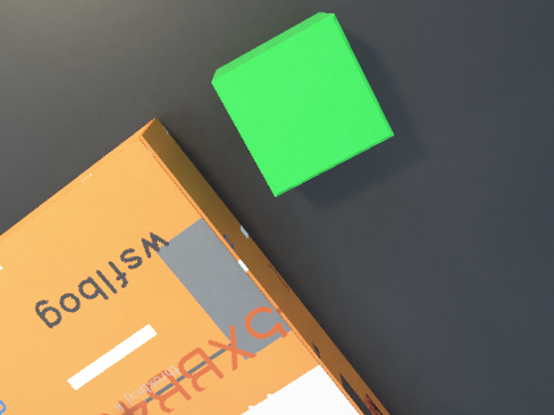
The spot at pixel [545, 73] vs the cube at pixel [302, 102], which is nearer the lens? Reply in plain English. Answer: the cube at pixel [302, 102]
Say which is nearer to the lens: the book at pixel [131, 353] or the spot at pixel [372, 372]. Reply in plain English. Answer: The book at pixel [131, 353] is nearer.
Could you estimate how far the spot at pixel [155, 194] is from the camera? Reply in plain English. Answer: The spot at pixel [155, 194] sits about 19.0 centimeters away.
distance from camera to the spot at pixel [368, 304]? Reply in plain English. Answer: The camera is 24.0 centimeters from the spot at pixel [368, 304].
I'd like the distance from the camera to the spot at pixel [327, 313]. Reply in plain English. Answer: 24.0 centimeters from the camera.
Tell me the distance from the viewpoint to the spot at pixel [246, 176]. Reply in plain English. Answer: 22.4 centimeters from the camera.
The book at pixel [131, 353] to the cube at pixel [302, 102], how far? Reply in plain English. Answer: That's roughly 9.5 centimeters.
